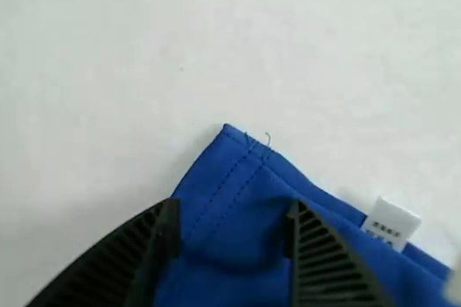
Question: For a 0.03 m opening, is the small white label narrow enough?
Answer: yep

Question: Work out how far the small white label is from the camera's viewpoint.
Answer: 0.138 m

